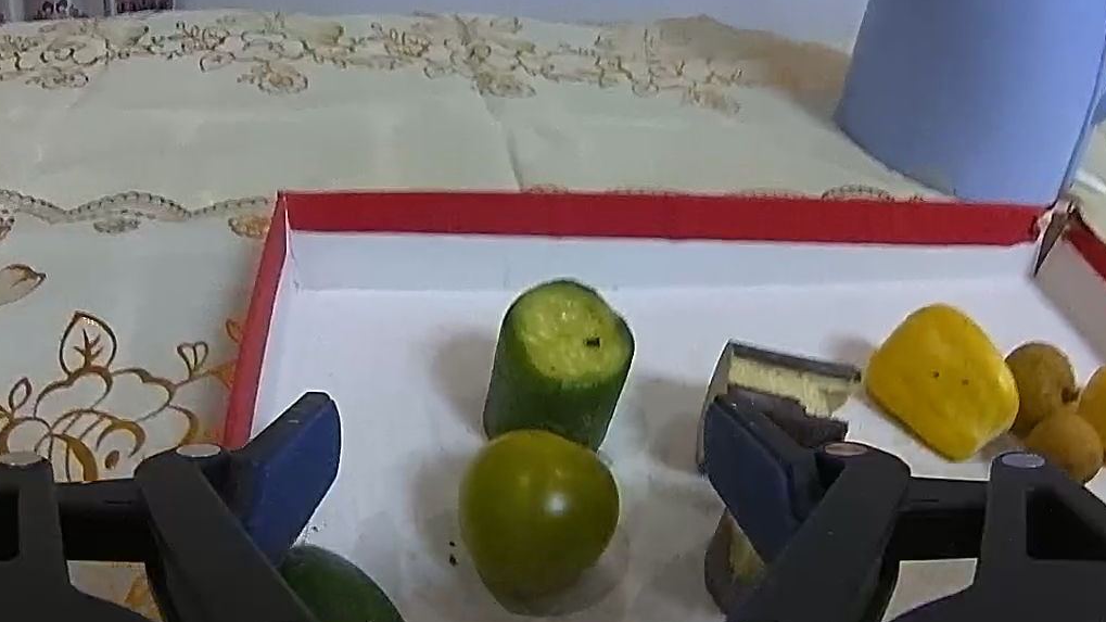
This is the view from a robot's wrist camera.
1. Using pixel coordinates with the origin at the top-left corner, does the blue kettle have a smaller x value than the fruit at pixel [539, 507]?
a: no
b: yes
a
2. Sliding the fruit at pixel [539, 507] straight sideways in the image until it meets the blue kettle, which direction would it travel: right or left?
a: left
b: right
b
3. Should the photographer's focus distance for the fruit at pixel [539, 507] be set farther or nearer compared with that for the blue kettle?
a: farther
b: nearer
b
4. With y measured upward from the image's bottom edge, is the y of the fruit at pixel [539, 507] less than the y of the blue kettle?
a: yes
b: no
a
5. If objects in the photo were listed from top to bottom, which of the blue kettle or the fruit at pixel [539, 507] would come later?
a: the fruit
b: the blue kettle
a
